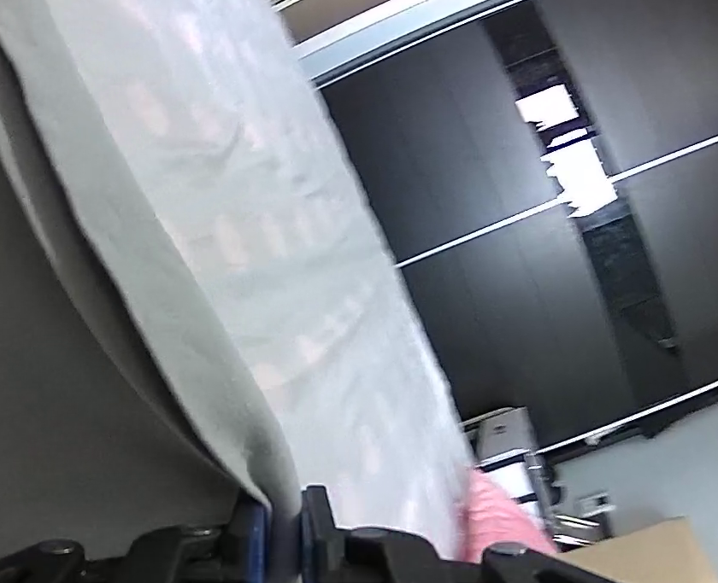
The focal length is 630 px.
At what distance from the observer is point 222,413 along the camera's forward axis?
0.128m

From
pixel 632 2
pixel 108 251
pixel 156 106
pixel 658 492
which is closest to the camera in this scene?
pixel 108 251

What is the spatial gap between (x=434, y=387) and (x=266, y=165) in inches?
29.04

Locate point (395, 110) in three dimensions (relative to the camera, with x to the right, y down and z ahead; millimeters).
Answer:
(153, -716, 2470)

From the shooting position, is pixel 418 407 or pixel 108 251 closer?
pixel 108 251

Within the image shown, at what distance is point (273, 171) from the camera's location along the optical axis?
946mm

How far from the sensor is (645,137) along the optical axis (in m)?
2.280

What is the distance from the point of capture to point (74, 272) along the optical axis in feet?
0.386

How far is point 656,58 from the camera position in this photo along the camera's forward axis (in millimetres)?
2230

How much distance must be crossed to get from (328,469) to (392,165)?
1914mm

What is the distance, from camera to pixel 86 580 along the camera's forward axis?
0.077 m

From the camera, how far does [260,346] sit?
671 millimetres

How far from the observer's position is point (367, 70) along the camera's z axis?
2472 millimetres

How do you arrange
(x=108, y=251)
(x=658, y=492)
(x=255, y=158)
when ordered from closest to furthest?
(x=108, y=251)
(x=255, y=158)
(x=658, y=492)

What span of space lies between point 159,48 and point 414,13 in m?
1.868

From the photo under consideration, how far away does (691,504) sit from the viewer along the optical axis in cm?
175.0

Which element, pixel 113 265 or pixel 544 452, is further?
pixel 544 452

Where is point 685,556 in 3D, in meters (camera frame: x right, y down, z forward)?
(0.851, 0.644, 1.380)

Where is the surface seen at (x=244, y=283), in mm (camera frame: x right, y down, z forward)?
(-124, -9, 694)

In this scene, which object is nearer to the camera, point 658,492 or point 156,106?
point 156,106

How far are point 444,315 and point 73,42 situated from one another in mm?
2089

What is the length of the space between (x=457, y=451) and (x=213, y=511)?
1.400 metres

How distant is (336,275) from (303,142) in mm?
301
